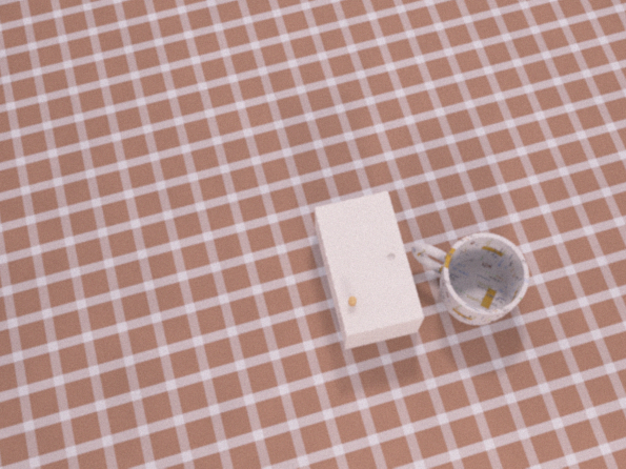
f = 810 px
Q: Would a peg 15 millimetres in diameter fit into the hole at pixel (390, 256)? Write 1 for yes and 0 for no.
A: 0
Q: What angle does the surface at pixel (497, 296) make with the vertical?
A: 90 deg.
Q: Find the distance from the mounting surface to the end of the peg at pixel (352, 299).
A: 11 millimetres.
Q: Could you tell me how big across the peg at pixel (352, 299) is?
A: 8 millimetres.
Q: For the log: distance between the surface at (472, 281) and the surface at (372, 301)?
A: 135 millimetres.
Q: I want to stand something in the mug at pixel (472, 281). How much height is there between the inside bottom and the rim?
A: 64 millimetres.
